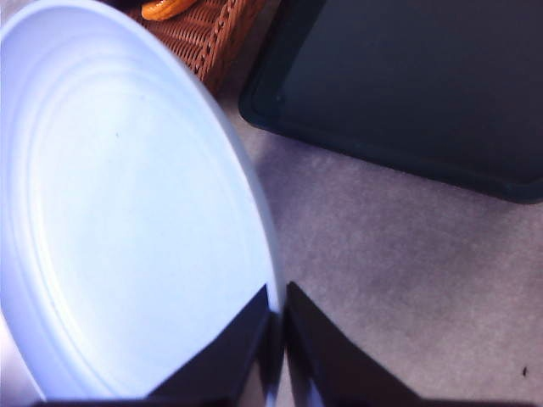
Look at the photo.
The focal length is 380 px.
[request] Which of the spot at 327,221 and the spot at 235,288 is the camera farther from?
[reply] spot at 327,221
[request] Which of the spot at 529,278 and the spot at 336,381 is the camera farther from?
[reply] spot at 529,278
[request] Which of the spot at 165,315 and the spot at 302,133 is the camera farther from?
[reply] spot at 302,133
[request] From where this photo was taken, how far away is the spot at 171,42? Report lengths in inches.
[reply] 16.4
